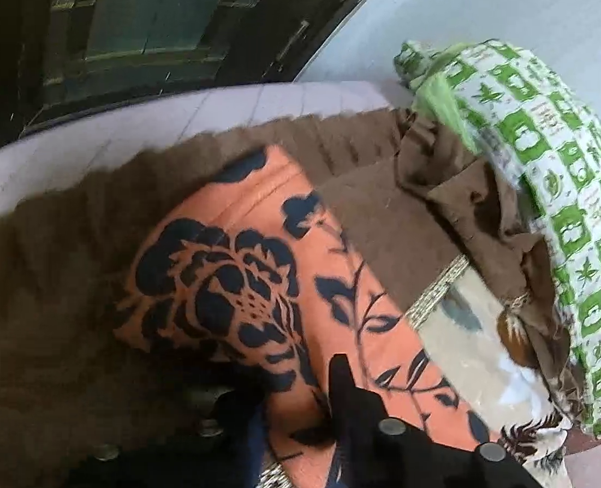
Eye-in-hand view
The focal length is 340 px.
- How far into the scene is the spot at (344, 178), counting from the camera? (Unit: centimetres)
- 18.7 centimetres.
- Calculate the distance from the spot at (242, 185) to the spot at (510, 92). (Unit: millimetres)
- 281 millimetres.
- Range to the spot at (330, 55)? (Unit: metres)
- 0.750 metres.
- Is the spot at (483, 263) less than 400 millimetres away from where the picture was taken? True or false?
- True.
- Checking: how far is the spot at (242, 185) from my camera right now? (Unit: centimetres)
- 12.8 centimetres.
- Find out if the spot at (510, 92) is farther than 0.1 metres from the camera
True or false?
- True.
